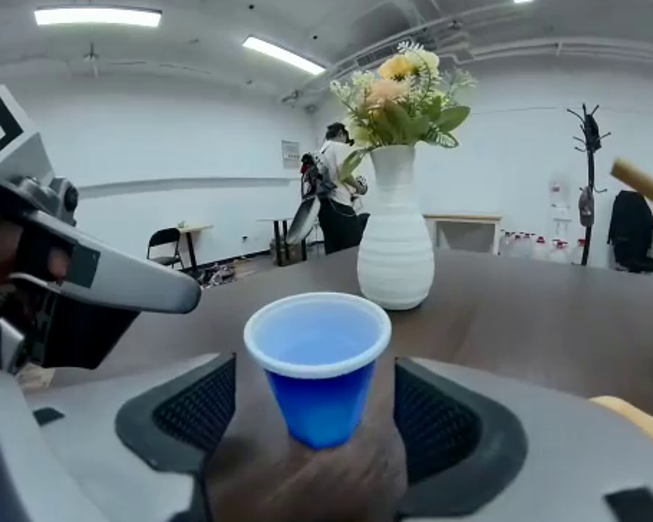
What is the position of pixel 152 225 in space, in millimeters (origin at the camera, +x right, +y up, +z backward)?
(-2386, 461, -2440)

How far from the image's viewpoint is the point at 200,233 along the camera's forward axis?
292.4cm

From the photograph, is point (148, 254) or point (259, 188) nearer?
point (148, 254)

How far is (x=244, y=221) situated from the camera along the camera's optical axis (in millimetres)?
3399

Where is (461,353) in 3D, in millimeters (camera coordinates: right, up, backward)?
(124, -85, -175)

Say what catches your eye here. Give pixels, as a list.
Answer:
- cup (316, 367)

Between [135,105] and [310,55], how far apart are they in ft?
8.469

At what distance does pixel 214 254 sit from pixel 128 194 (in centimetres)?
152.5

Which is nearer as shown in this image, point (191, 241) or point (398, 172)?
point (398, 172)

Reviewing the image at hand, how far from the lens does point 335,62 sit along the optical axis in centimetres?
262.5

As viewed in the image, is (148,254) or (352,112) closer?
(352,112)

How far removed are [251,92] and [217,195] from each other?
75.96 inches

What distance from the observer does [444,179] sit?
9.019 feet

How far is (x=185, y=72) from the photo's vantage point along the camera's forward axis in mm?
2122

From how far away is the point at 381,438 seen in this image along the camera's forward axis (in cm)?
11.0

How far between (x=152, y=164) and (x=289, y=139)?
7.805 ft

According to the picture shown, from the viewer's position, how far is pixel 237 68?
2.354 m

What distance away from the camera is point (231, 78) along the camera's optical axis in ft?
8.296
